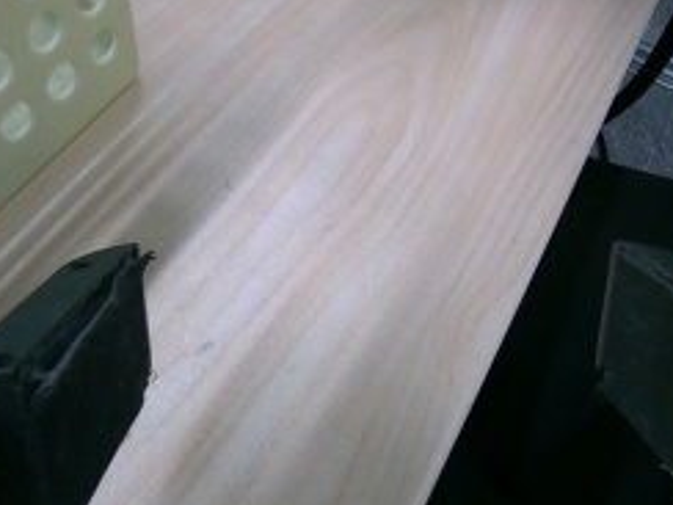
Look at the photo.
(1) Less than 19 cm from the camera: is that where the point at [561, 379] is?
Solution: no
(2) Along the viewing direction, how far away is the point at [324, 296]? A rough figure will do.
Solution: 15 cm
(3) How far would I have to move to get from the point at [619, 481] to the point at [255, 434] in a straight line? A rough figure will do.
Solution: 19 cm
